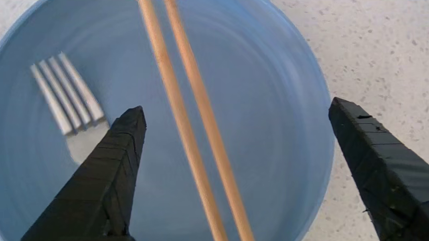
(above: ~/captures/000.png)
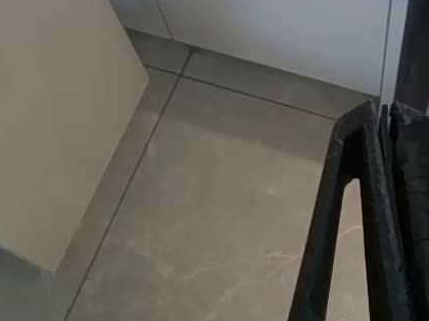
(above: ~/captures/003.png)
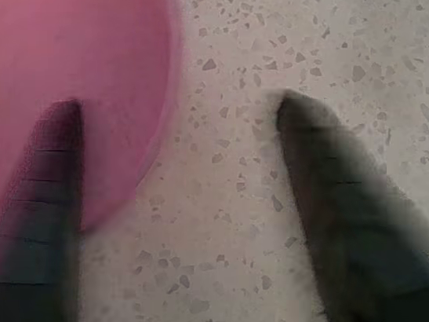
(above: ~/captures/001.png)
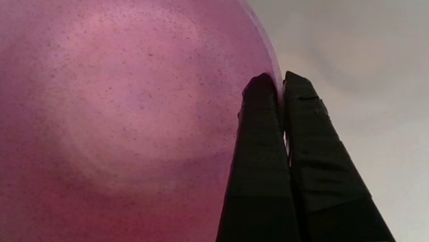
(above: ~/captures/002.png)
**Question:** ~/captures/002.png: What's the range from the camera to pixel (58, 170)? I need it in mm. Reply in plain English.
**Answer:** About 155 mm from the camera.

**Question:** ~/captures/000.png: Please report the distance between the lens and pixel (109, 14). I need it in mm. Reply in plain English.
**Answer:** Maybe 166 mm.

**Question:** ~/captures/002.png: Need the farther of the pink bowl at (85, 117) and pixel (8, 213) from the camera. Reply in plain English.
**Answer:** The pink bowl at (85, 117) sits farther back.

